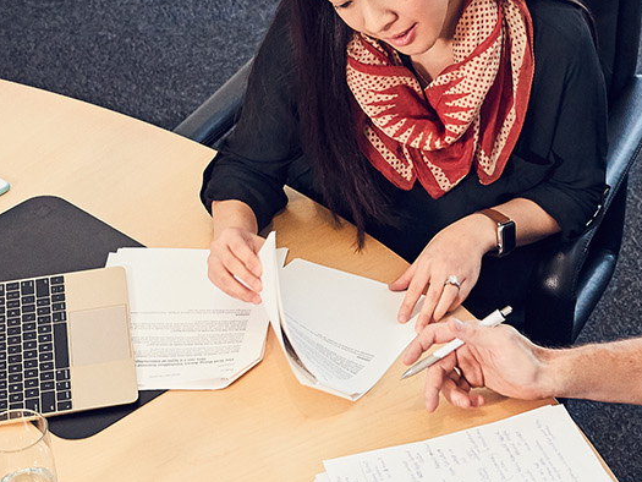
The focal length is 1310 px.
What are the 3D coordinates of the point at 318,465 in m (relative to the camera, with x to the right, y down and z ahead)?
(0.00, 0.24, 1.38)

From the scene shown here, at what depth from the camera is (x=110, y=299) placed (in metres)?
1.62

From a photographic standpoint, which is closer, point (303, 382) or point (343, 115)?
point (303, 382)

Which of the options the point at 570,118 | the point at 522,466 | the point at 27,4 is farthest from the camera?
the point at 27,4

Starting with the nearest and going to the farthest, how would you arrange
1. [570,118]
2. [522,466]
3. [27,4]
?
[522,466]
[570,118]
[27,4]

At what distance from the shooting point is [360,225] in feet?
5.58

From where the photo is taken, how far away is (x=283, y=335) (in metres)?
1.48

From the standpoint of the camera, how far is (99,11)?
3.71 meters

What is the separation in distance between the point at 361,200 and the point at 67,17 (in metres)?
2.16

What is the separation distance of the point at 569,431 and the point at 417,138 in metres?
0.53

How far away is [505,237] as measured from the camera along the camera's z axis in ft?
5.56

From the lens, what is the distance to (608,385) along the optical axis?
4.95 ft

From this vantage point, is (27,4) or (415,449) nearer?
(415,449)

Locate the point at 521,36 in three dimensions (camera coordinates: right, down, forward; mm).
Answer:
(263, -268, 1709)

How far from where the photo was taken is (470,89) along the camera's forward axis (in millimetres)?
1717

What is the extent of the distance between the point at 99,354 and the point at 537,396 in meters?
0.51

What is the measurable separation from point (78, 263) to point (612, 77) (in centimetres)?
79

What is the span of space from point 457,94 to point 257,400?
516mm

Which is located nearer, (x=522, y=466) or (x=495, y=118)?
(x=522, y=466)

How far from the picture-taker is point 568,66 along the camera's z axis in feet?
5.65

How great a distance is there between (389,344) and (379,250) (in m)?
0.21

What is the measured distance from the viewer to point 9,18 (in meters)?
3.69

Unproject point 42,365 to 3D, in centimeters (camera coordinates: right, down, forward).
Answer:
(-32, 14, 154)
